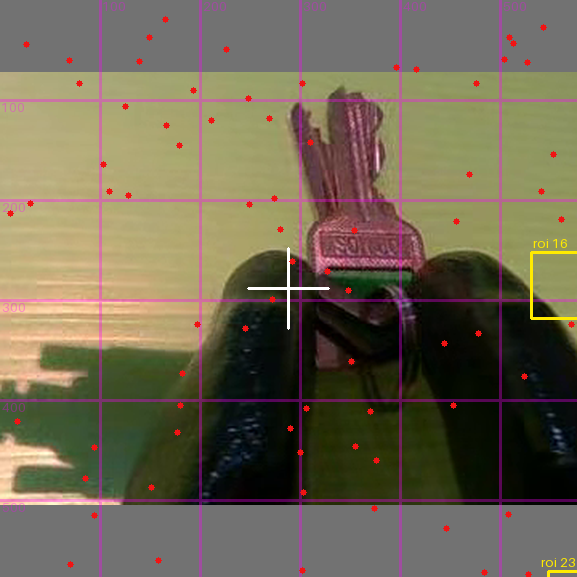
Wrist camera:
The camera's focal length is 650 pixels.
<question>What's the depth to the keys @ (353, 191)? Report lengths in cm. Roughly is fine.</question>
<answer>About 12 centimetres.</answer>
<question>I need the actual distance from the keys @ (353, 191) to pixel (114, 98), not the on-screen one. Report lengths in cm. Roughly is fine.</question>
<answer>About 5 centimetres.</answer>
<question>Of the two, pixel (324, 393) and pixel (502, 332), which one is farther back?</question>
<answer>Pixel (324, 393).</answer>
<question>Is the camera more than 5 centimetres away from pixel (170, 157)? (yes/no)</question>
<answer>Yes.</answer>
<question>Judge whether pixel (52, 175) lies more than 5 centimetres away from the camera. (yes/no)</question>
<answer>Yes.</answer>
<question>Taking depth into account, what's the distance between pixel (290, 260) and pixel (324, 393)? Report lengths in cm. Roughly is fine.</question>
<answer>About 2 centimetres.</answer>
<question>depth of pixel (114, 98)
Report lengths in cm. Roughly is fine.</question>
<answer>About 12 centimetres.</answer>
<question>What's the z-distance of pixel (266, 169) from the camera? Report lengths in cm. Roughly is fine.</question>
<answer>About 12 centimetres.</answer>
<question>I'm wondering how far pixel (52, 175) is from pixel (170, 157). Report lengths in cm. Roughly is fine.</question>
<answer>About 2 centimetres.</answer>
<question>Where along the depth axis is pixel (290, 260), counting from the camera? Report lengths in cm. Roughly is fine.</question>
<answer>About 11 centimetres.</answer>
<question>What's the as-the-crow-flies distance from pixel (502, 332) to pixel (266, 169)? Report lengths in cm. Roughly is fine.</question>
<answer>About 6 centimetres.</answer>
